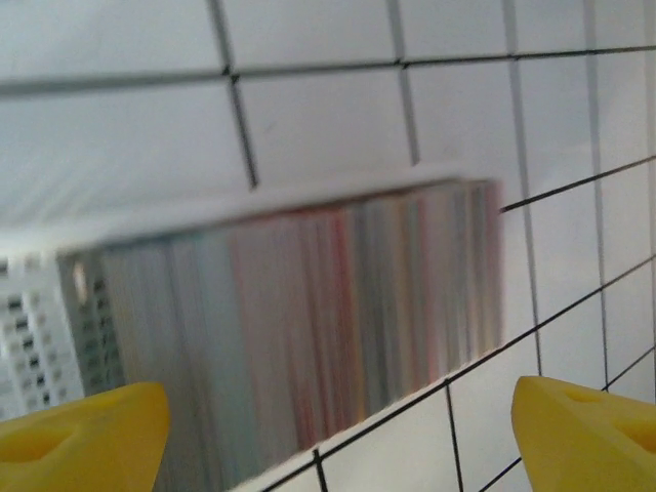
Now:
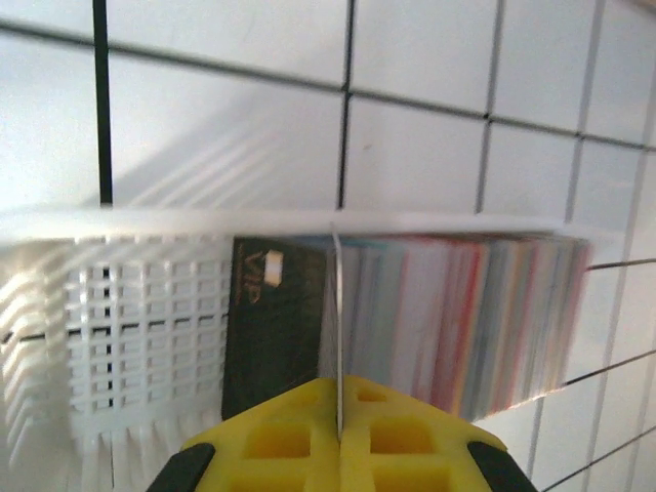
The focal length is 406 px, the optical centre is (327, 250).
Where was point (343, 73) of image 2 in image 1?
[220, 56]
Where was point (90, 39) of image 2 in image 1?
out of view
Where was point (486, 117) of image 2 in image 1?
[398, 63]
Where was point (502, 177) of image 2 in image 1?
[434, 121]
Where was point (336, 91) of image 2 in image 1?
[217, 78]
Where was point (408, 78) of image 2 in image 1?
[296, 43]
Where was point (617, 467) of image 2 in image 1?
[640, 381]
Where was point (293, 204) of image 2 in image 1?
[202, 206]
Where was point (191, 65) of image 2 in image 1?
[41, 90]
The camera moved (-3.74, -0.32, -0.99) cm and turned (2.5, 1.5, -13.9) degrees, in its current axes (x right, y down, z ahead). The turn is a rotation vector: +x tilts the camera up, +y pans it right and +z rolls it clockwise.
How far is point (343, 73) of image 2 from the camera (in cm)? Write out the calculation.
In image 1: (220, 56)
Lens distortion: small
Corrected for the turn = (220, 56) rotated by (-2.5, -1.5, 13.9) degrees = (258, 55)
Parallax in x = 258 − 343 = -85 px
Pixels from centre = 258 − 327 = -69 px
Depth = (focal length × move right − pixels from centre × move ahead) / parallax = (406 × (-3.74) − (-69) × (-0.99)) / (-85) = (-1518.44 − 68.31) / (-85) = -1586.75 / (-85) = 18.7 cm
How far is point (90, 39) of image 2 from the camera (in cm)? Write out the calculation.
In image 1: out of view, so can't triangulate
Depth ≈ 13.5 cm
